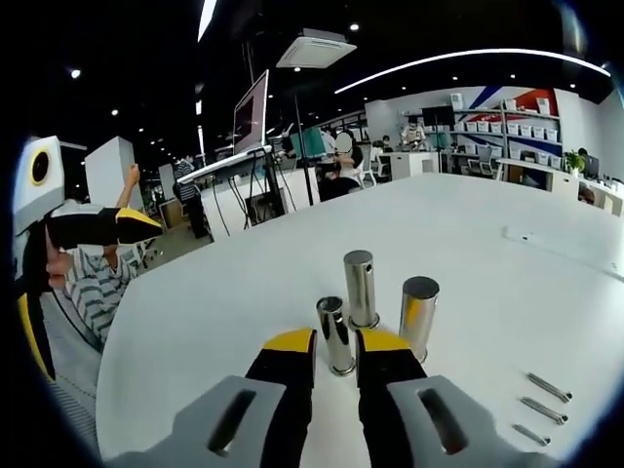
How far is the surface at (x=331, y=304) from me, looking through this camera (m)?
About 0.104 m from the camera.
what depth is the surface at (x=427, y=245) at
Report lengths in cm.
Estimated at 25.3 cm.
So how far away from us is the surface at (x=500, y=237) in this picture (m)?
Its depth is about 0.229 m.
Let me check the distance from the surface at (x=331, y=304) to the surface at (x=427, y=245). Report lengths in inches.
Best guess: 8.0 in.
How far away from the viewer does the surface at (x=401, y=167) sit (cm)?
It's about 305.4 cm away.
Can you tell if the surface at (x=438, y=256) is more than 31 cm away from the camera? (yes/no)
no
